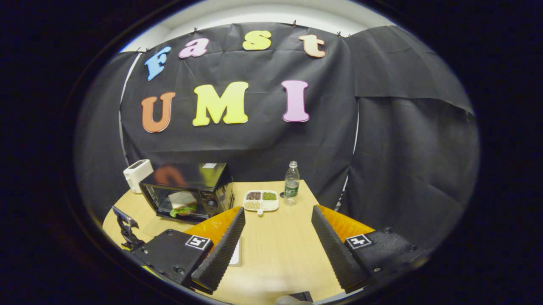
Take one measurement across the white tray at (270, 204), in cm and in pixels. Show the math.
Physical size ≈ 15.7 cm
Opposite edges: (243, 199), (278, 201)
Size in the image = sqrt((278 - 243)^2 + (201 - 199)^2) = 35 px
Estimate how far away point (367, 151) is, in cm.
70.3
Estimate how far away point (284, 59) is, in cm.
64.5
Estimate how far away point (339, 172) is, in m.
0.898
